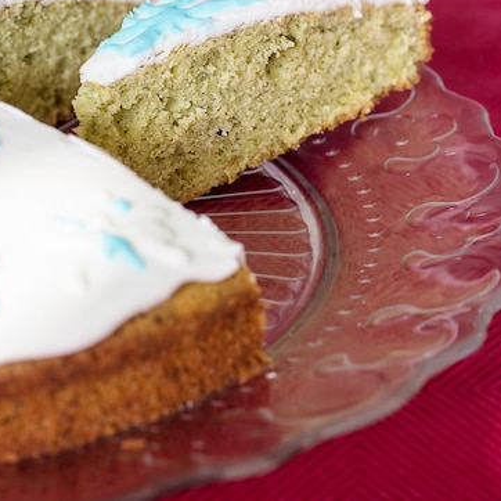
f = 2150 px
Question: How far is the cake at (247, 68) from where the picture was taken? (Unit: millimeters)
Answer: about 660 millimeters

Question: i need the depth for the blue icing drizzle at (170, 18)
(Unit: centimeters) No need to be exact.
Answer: about 65 centimeters

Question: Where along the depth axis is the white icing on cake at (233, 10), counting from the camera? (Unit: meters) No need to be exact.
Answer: about 0.65 meters

